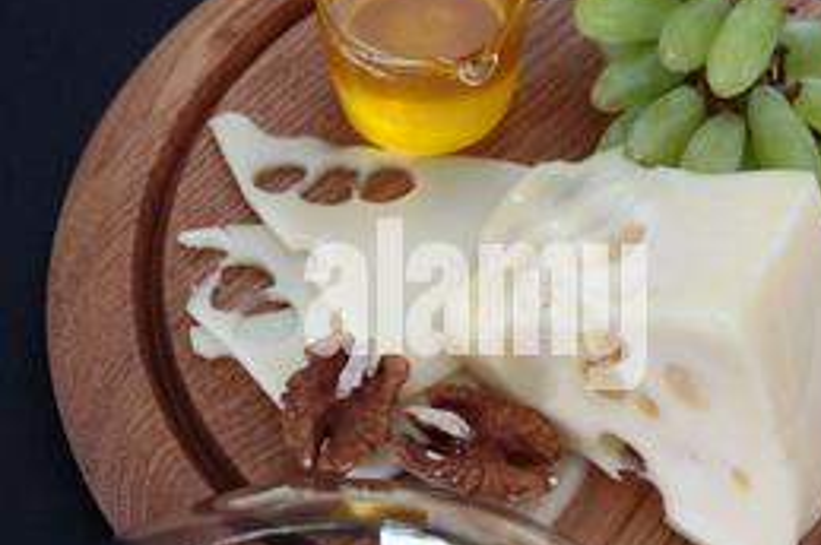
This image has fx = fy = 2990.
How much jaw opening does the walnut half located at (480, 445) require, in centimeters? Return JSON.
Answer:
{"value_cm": 2.6}
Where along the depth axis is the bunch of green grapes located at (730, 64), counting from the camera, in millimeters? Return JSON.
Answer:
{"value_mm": 755}
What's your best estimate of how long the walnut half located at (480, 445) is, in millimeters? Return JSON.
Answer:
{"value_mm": 37}
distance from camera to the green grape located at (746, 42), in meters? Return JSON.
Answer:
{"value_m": 0.755}
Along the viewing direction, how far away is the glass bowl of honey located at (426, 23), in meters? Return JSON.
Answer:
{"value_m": 0.814}
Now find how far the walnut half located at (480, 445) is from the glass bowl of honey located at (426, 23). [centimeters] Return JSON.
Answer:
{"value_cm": 13.3}
